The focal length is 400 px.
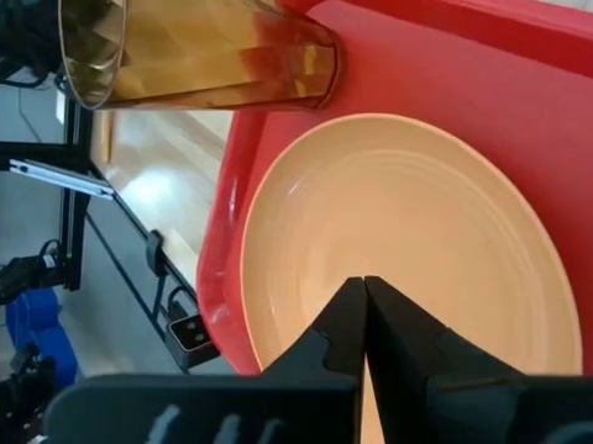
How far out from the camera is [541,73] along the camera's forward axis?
192mm

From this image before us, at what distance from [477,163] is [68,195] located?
758mm

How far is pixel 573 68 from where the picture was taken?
0.180m

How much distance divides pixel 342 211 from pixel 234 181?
0.416ft

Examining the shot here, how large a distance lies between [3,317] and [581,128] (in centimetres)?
471.7

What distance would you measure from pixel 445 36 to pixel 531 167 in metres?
0.092

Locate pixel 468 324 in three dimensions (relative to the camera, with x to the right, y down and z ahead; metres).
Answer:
(0.102, 0.061, 0.229)

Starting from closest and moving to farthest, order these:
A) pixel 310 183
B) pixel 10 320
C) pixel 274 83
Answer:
pixel 274 83, pixel 310 183, pixel 10 320

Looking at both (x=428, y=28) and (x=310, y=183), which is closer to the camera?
(x=428, y=28)

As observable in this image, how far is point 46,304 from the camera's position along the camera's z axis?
369.8 centimetres

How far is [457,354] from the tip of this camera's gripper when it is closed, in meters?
0.046

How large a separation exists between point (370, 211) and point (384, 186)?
0.87 inches

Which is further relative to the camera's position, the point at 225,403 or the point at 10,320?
the point at 10,320

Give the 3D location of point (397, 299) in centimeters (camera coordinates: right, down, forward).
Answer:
(2.3, 1.7, 8.8)

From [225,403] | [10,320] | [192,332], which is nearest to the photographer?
[225,403]

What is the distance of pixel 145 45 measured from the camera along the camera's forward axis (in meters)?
0.180

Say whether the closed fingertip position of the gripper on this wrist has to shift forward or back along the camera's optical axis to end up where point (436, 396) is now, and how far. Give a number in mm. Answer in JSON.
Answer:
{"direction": "back", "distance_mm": 55}

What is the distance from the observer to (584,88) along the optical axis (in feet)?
0.587

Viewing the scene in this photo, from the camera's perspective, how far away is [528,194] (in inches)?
7.95

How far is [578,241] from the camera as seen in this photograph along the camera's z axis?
0.186m

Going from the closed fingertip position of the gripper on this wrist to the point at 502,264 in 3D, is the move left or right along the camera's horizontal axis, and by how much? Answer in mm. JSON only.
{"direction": "right", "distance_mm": 92}

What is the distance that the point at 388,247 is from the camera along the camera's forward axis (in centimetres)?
26.8

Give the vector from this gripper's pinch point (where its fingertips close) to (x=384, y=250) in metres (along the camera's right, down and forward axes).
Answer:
(0.043, 0.001, 0.163)

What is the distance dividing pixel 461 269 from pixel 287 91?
0.155 metres

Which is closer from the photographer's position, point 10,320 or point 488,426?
point 488,426

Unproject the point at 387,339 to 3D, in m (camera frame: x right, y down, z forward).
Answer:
(0.018, 0.023, 0.077)

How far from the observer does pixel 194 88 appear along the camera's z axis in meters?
0.214
